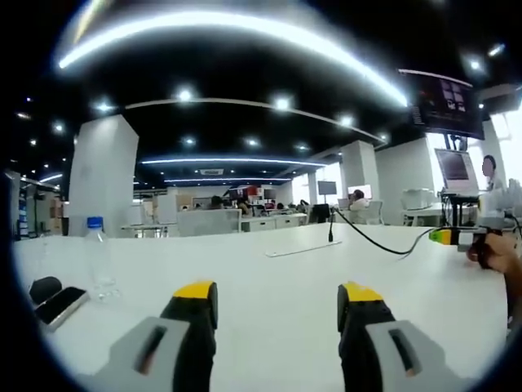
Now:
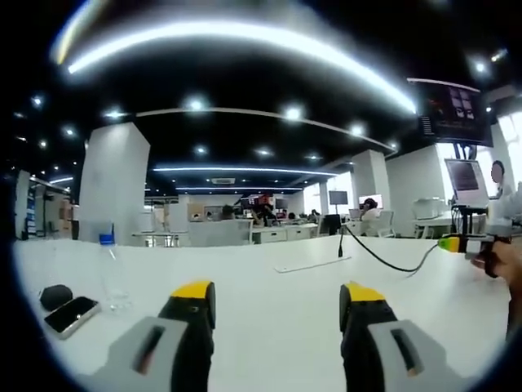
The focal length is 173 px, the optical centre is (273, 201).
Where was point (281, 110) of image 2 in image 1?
[271, 100]
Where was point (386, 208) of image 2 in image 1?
[375, 198]
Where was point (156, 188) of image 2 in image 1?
[144, 181]
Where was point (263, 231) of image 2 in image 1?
[252, 221]
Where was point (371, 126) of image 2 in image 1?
[361, 117]
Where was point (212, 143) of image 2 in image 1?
[201, 134]
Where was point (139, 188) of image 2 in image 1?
[127, 181]
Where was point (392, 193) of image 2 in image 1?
[381, 184]
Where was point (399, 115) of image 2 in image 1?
[389, 108]
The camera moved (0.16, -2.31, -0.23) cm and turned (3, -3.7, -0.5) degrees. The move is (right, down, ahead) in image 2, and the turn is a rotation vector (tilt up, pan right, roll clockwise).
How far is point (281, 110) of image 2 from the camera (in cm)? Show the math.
Match in image 1: (271, 100)
Lens distortion: too large to triangulate
Estimated depth ≈ 291.5 cm
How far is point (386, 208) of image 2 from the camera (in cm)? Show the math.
Match in image 1: (375, 198)
Lens distortion: too large to triangulate
Estimated depth ≈ 378.7 cm
